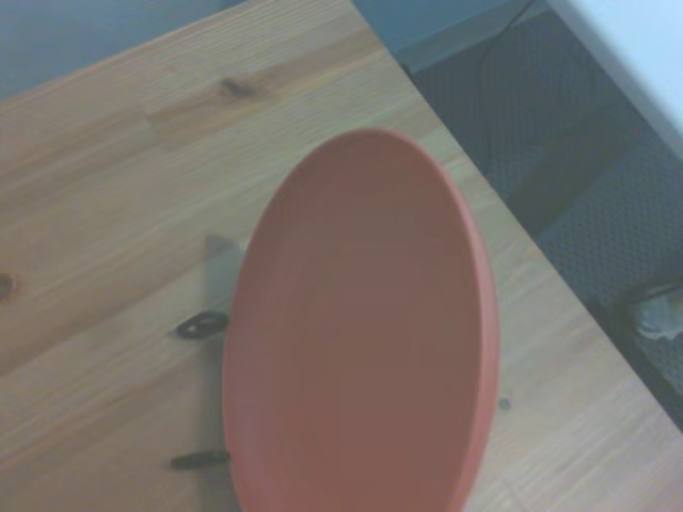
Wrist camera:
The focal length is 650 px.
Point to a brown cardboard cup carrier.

I can't find the brown cardboard cup carrier in this picture.

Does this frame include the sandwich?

no

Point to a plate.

363,331

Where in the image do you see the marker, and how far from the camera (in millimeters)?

I'd need a view that shows the marker, and this one doesn't.

